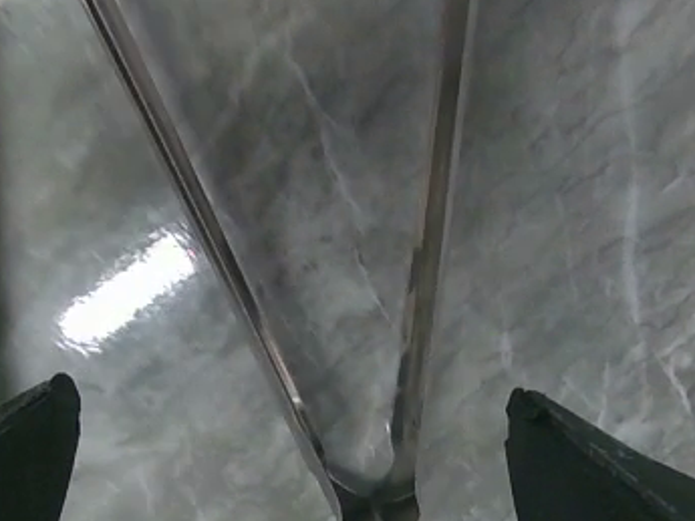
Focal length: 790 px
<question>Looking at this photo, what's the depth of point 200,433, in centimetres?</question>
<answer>21.5</answer>
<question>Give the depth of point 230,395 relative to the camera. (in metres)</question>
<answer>0.211</answer>
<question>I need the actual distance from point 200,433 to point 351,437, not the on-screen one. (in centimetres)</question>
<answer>4.2</answer>
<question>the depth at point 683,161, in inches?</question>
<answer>7.9</answer>
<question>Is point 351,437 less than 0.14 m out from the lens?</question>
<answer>no</answer>
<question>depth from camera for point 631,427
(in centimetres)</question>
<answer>23.2</answer>
